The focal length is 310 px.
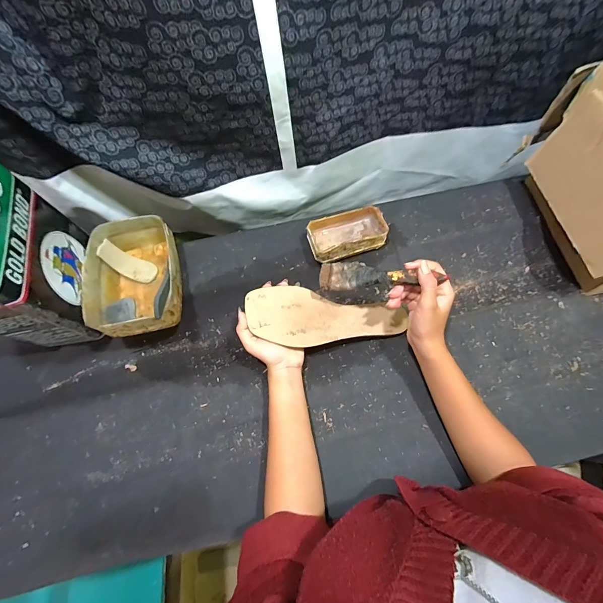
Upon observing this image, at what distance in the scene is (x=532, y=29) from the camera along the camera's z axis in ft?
1.741

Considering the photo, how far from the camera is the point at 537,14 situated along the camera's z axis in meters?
0.511

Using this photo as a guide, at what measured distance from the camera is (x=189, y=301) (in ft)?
1.737

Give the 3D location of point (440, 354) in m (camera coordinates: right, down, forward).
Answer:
(0.173, 0.066, 0.377)

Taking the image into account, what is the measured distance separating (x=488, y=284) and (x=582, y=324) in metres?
0.143

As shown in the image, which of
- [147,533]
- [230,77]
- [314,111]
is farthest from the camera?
[314,111]

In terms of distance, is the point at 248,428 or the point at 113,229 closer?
the point at 248,428

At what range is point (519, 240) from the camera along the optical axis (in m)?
0.545

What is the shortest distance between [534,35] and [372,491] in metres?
0.786

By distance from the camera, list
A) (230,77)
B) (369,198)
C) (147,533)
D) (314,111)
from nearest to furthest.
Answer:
(147,533) < (230,77) < (314,111) < (369,198)

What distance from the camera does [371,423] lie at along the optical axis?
1.410 feet

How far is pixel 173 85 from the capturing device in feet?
1.627

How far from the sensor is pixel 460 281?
532 mm

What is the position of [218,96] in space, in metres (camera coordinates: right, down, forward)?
(-0.130, -0.327, 0.519)

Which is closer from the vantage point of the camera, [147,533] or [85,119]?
[147,533]

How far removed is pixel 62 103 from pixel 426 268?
60.6cm

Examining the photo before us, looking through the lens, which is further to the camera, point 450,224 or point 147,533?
point 450,224

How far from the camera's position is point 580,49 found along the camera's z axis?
56.5 cm

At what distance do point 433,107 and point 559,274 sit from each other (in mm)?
411

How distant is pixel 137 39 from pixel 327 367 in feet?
1.696

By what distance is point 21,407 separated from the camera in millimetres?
486

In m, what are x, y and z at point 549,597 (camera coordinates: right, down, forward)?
(0.143, 0.170, 0.166)

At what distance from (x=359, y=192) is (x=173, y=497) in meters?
0.764
